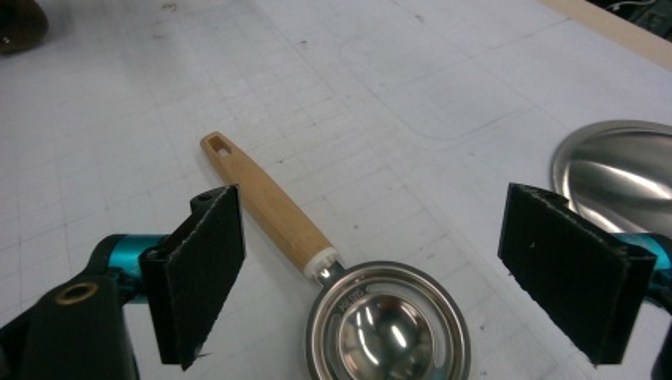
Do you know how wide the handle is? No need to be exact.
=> 2 cm
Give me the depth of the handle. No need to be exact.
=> 17 cm
